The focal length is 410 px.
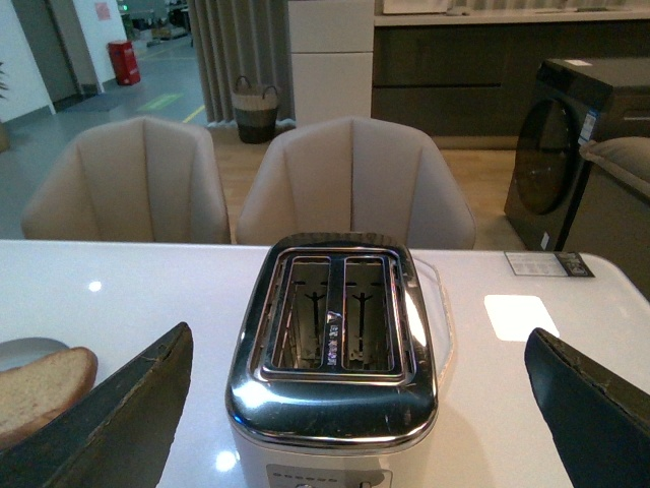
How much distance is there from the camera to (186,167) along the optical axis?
3.050 ft

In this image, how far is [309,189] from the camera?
897 millimetres

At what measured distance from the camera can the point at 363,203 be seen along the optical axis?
0.923m

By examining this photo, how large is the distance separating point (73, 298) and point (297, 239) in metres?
0.459

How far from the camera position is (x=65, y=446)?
62 mm

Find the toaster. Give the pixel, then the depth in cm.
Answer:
(335, 356), 30.6 cm

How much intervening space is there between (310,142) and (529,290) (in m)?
0.521

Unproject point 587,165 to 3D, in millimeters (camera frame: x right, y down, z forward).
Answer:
(1031, -328, 1575)

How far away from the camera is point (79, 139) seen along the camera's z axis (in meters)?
0.942

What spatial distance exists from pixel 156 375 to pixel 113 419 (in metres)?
0.013

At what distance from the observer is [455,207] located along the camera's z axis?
0.827 meters

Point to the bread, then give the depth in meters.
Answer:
[40, 390], 0.436 meters

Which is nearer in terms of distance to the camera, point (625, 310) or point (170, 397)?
point (170, 397)

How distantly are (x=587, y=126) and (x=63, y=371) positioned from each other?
181.2 centimetres

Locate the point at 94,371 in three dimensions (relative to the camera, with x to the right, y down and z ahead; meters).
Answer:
(-0.278, 0.149, 0.485)

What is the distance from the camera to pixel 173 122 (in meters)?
0.960

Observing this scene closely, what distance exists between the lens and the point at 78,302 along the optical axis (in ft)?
2.151

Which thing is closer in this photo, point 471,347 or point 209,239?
point 471,347

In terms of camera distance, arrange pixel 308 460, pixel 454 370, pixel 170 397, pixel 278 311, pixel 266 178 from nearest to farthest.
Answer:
pixel 170 397 < pixel 308 460 < pixel 278 311 < pixel 454 370 < pixel 266 178
